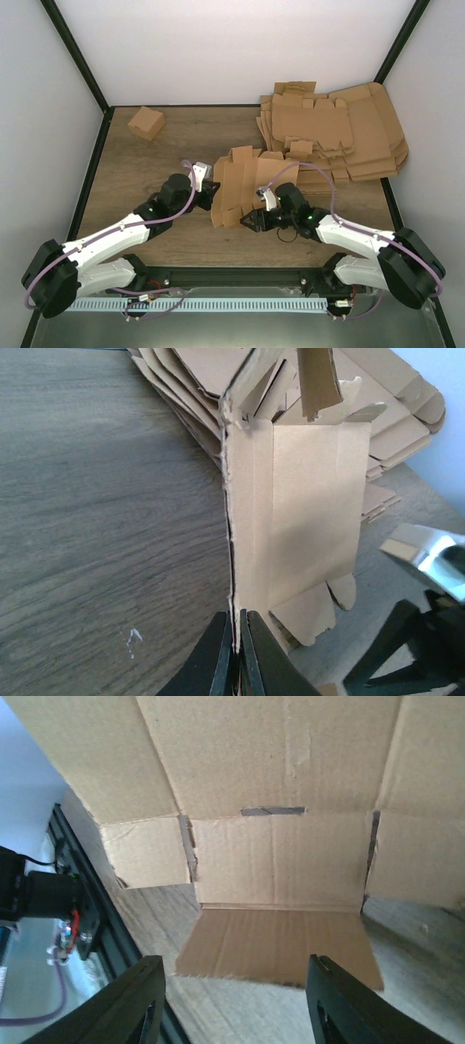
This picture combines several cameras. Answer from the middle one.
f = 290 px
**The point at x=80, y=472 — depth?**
12.1 inches

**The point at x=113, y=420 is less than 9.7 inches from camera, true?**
no

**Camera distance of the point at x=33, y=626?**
8.4 inches

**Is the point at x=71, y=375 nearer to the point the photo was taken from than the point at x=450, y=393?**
yes

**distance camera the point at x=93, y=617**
9.1 inches

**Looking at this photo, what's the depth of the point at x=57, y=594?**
9.1 inches

